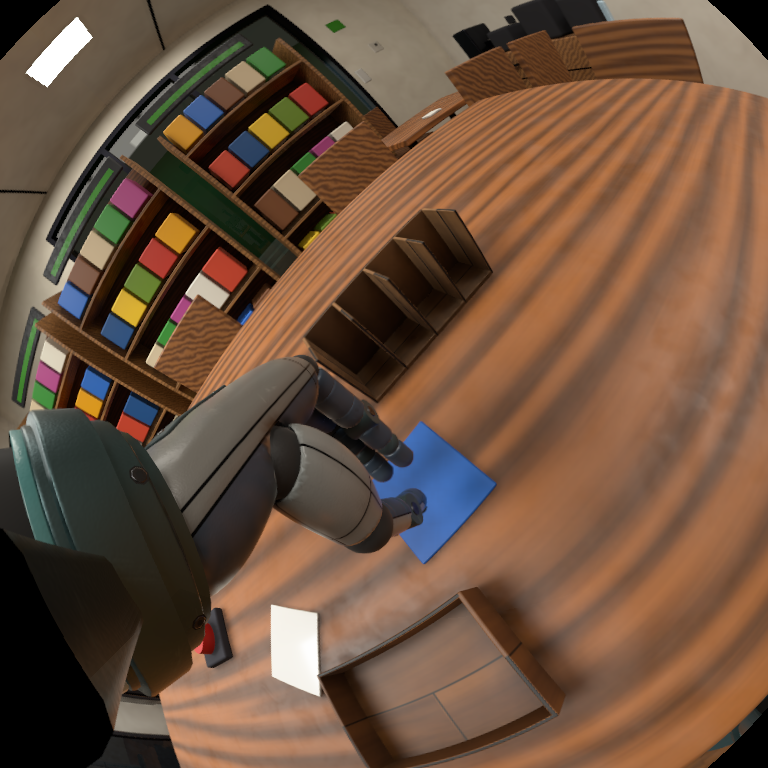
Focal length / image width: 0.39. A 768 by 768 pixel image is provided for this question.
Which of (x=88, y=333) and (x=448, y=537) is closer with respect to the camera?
(x=448, y=537)

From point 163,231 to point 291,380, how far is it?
2283 mm

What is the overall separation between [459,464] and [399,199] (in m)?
0.509

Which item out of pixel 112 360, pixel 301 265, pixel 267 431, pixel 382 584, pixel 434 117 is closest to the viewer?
pixel 267 431

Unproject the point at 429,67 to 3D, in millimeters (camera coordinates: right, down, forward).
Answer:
(606, -4216, 2406)

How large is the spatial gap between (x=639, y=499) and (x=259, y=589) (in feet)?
1.092

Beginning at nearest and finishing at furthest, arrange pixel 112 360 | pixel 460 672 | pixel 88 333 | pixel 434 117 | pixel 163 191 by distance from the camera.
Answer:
pixel 460 672
pixel 434 117
pixel 163 191
pixel 88 333
pixel 112 360

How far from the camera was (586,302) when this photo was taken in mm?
181

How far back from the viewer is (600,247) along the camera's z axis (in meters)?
0.189

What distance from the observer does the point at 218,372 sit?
27.42 inches

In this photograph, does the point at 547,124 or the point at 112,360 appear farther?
the point at 112,360

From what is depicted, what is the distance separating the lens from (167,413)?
94.74 inches

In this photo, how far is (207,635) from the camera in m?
0.224

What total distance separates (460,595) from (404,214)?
50.4 centimetres

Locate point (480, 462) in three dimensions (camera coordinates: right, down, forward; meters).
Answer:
(0.062, 0.050, 0.183)

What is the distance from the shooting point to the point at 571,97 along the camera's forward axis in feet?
1.112

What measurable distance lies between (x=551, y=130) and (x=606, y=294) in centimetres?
39.6

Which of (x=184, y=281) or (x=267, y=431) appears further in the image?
(x=184, y=281)

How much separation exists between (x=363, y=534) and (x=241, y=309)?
2.643m

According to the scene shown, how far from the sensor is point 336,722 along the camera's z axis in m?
0.124

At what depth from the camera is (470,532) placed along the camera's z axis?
0.163 metres

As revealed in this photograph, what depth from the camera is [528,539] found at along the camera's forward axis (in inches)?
5.50

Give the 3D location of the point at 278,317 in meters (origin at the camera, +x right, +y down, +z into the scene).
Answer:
(-0.211, -0.133, 0.570)
